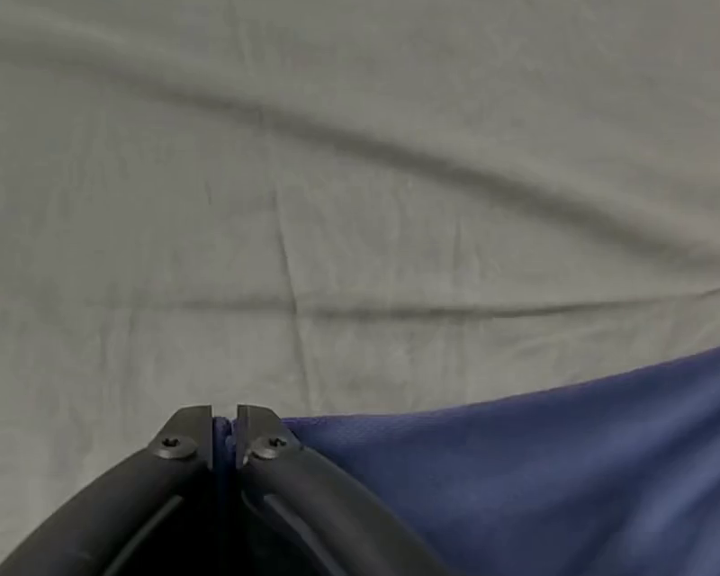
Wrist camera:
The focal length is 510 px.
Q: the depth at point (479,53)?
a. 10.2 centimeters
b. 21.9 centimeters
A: b
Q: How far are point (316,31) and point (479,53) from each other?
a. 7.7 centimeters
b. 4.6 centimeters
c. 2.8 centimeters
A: a
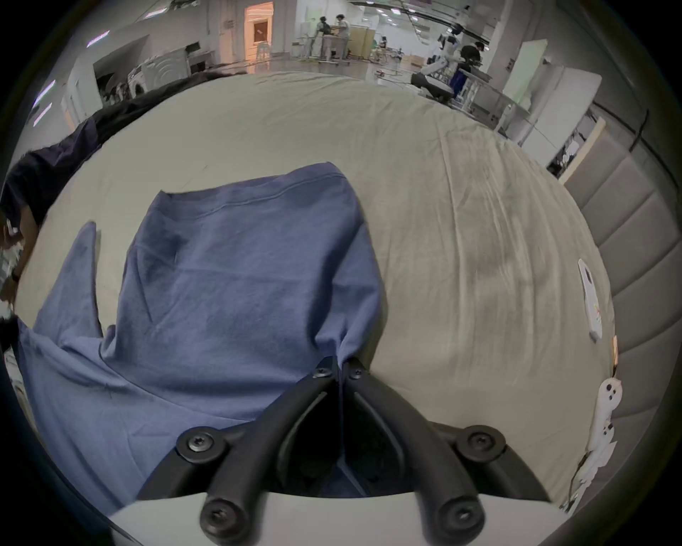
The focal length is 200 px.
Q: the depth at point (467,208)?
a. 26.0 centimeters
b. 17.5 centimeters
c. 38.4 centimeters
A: b
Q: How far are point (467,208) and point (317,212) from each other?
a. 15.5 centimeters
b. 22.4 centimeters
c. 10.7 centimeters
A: a
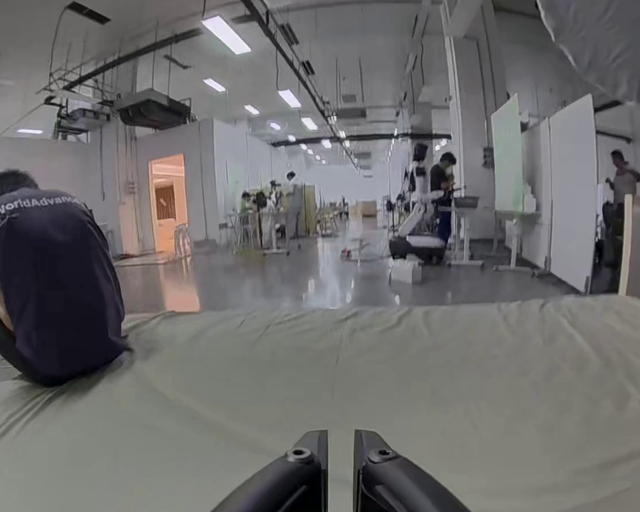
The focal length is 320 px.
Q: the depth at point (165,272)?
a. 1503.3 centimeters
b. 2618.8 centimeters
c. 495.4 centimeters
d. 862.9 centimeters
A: c
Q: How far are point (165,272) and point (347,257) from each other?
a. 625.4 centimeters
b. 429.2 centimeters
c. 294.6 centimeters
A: c
